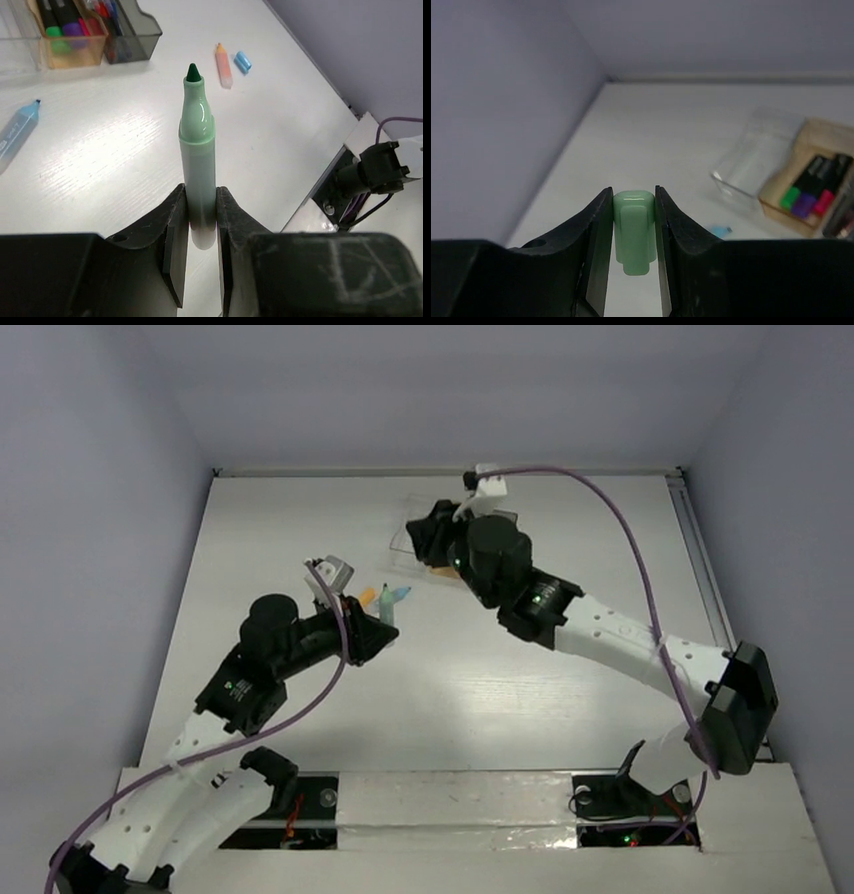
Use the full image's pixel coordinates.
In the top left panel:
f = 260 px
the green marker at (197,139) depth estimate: 9.3 centimeters
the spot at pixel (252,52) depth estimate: 58.7 centimeters
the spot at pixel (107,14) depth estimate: 42.5 centimeters
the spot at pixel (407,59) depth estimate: 60.5 centimeters
